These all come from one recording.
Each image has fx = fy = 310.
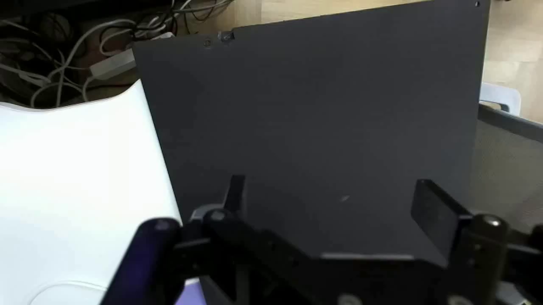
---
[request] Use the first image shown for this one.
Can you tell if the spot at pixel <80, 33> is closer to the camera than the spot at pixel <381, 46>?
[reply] No
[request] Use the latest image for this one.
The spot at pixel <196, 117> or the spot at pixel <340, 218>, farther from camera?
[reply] The spot at pixel <340, 218>
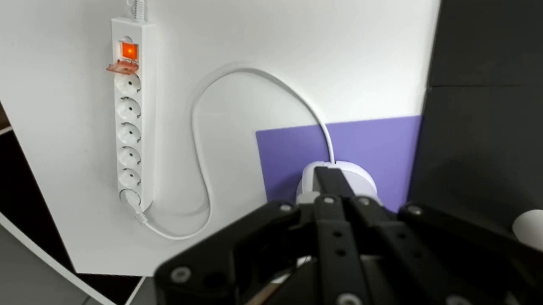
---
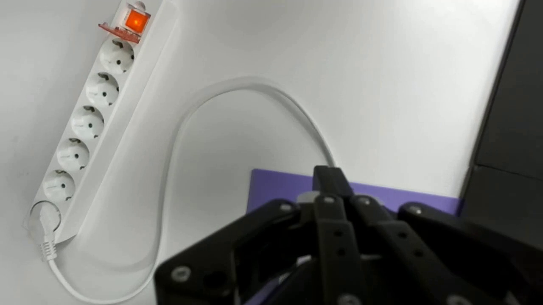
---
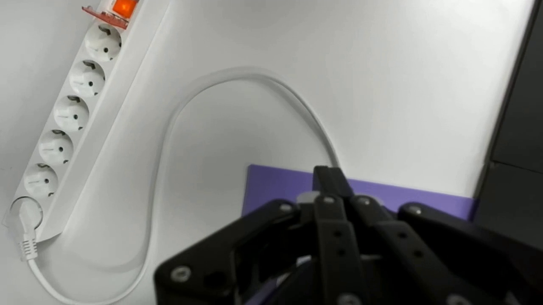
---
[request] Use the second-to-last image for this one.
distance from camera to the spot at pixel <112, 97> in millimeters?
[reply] Around 368 mm
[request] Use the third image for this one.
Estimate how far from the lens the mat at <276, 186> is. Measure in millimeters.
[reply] Around 391 mm
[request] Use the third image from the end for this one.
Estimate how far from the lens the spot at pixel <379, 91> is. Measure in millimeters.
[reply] Around 458 mm
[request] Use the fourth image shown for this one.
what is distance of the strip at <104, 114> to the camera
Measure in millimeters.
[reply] Around 350 mm
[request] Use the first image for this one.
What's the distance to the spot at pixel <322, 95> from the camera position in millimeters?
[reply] Around 572 mm
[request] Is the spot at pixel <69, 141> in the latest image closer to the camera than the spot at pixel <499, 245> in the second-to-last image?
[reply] No
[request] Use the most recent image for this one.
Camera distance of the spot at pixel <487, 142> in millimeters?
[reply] Around 342 mm
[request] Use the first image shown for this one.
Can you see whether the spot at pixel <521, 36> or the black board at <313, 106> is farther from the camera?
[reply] The spot at pixel <521, 36>
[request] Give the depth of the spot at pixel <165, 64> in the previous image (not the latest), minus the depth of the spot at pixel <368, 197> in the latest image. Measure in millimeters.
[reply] 261 mm
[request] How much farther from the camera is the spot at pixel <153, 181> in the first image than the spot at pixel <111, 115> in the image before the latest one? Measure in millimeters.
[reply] 213 mm
